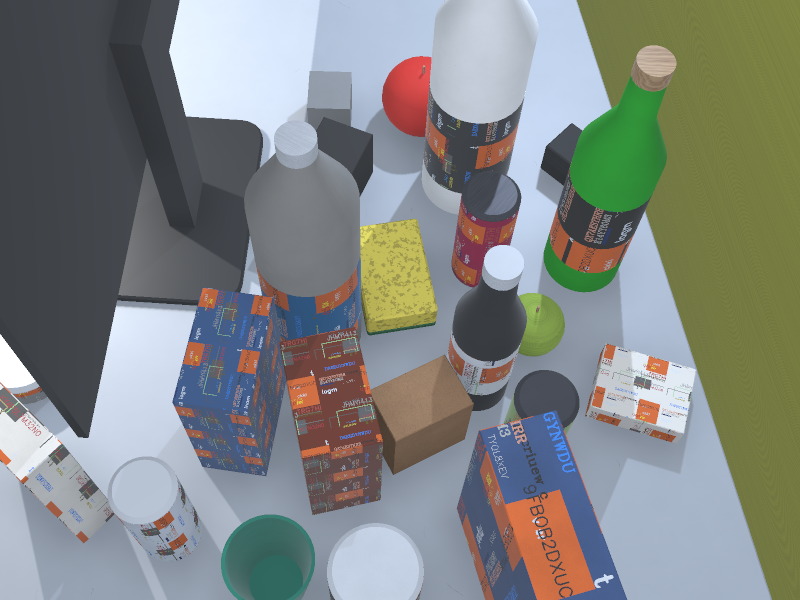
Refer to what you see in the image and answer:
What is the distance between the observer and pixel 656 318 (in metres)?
1.00

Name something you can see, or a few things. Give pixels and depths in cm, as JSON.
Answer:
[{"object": "monitor", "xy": [87, 181], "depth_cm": 75.4}, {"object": "box", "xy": [421, 413], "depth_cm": 84.9}]

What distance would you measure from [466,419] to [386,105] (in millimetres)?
355

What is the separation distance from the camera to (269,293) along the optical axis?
0.85m

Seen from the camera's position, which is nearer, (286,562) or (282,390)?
(286,562)

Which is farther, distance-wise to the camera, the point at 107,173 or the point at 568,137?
the point at 568,137

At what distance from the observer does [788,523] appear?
4.106ft

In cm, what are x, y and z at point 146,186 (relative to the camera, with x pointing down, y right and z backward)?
(-11.6, -25.9, -104.0)

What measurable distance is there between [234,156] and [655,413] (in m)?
0.49

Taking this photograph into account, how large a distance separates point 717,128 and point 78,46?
2.821 ft

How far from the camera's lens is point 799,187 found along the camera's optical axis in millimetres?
1113

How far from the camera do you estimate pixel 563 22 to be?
1169mm

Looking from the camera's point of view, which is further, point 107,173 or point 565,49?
point 565,49

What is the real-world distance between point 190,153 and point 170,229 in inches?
3.38

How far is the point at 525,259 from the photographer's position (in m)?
1.02

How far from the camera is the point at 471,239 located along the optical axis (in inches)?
36.55

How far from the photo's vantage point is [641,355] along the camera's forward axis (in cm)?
95.0

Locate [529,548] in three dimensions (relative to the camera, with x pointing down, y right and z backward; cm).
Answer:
(16.8, 8.7, -68.7)
